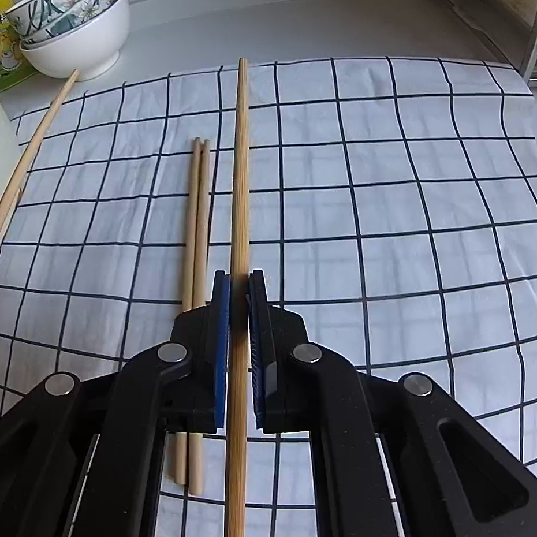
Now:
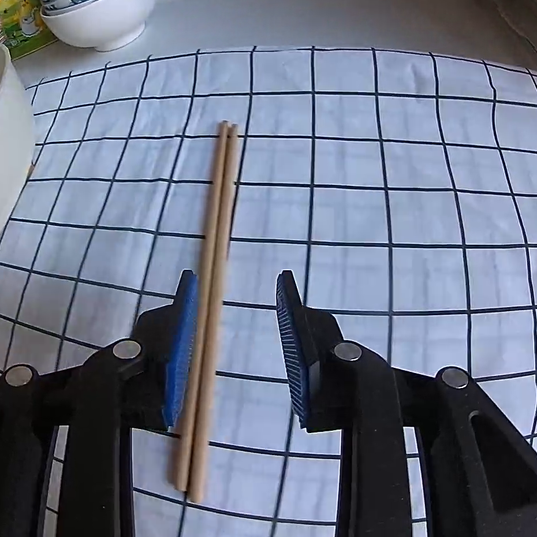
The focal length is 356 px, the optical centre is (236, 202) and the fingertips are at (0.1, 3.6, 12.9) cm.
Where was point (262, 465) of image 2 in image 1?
[257, 453]
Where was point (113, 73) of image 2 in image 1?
[91, 100]
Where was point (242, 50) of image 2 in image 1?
[210, 71]
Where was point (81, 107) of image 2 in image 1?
[63, 135]
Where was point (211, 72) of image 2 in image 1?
[182, 93]
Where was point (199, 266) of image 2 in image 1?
[182, 271]
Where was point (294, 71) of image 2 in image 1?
[258, 86]
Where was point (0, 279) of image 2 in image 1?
out of view
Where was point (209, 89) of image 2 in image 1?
[181, 109]
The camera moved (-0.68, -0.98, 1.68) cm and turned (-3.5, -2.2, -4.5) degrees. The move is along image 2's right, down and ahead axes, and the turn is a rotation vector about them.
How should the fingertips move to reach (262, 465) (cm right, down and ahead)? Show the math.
Match in image 1: (257, 453)
Lens distortion: too large to triangulate
Depth by eye ≈ 14.1 cm
Right of the camera ≈ 1.3 cm
Down from the camera ≈ 13.1 cm
Offset = (right, down, depth) − fingertips = (1.3, 13.1, 14.1) − (0.1, 3.6, 12.9) = (1.2, 9.5, 1.2) cm
Would closing now pinch that exact spot? no
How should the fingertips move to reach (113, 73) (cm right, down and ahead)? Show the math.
Match in image 1: (91, 100)
Lens distortion: too large to triangulate
Depth by eye ≈ 30.0 cm
Right of the camera ≈ -11.4 cm
Down from the camera ≈ -12.0 cm
Offset = (right, down, depth) − fingertips = (-11.4, -12.0, 30.0) − (0.1, 3.6, 12.9) = (-11.5, -15.6, 17.1) cm
Would closing now pinch that exact spot? no
